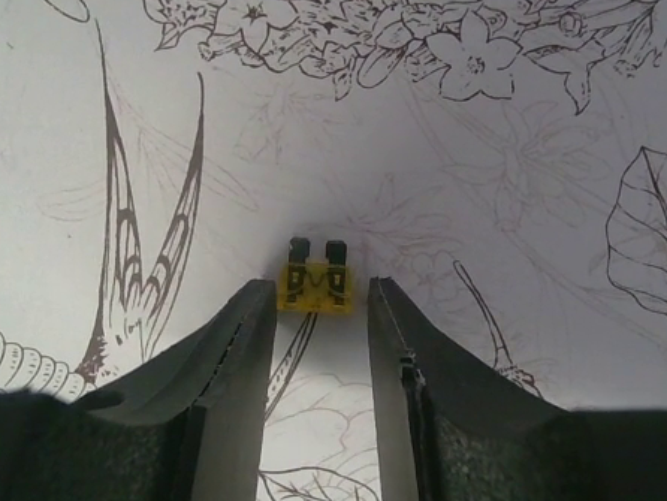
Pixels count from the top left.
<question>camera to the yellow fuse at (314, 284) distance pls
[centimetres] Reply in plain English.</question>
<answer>The camera sees the yellow fuse at (314, 284) at a depth of 14.9 cm.</answer>
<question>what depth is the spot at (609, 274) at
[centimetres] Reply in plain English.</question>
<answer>In this image, the depth of the spot at (609, 274) is roughly 15.1 cm.</answer>
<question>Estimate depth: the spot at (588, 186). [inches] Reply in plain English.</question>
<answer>In this image, the depth of the spot at (588, 186) is roughly 5.6 in.</answer>
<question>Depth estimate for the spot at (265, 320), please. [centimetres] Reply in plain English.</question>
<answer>From the viewpoint of this photo, the spot at (265, 320) is 12.2 cm away.</answer>
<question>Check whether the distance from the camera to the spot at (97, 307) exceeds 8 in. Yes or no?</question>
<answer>No</answer>
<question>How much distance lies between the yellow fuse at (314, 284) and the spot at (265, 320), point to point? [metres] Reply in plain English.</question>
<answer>A straight line from the yellow fuse at (314, 284) to the spot at (265, 320) would be 0.029 m long.</answer>
